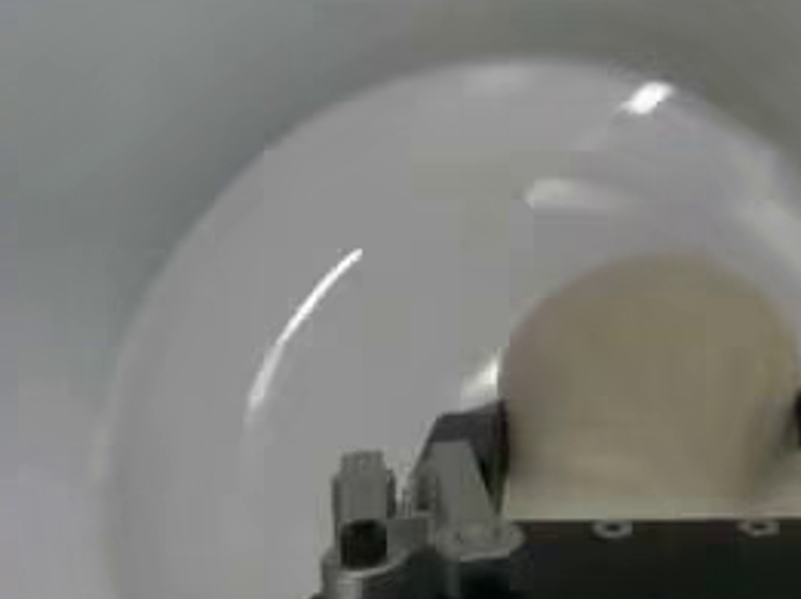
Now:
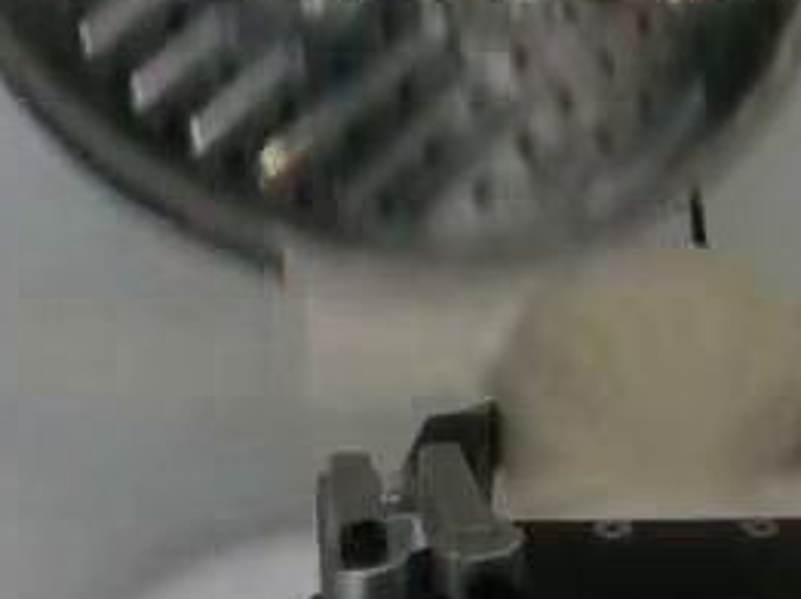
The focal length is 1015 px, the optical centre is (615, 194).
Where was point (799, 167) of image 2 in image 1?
out of view
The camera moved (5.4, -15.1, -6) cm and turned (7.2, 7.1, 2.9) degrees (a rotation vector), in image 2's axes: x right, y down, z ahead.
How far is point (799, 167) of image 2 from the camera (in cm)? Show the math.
Match in image 1: out of view, so can't triangulate
Depth by eye ≈ 59.1 cm
